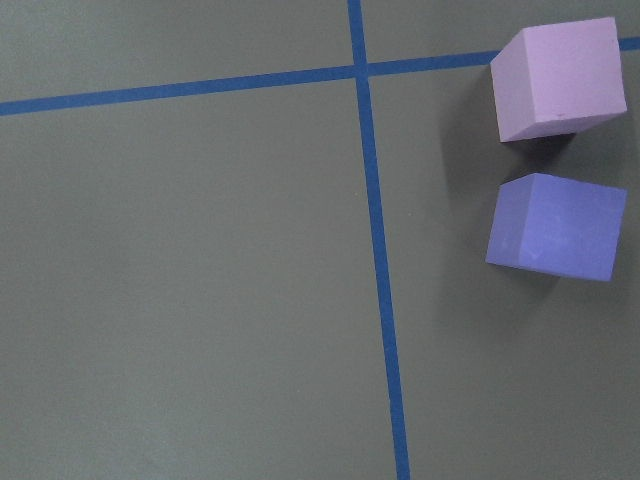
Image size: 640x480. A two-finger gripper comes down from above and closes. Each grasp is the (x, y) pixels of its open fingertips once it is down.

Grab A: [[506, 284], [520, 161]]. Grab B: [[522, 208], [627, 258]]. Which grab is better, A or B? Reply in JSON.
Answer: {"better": "A", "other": "finger_hits_object"}

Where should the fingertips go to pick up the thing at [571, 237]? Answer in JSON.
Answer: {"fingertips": [[530, 288], [574, 169]]}

